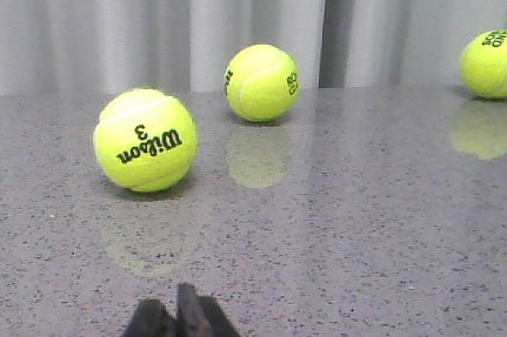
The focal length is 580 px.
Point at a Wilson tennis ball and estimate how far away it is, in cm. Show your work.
Location: (498, 61)
Edges: (498, 29), (498, 98)
Span in the image = 98 − 29 = 69 px
True span ≈ 6.5 cm
Distance from the camera = focal length × true span / span in the image = 580 × 6.5 / 69 = 54.6 cm
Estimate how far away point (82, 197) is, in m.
0.393
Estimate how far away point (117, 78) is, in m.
0.651
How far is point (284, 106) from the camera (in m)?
0.517
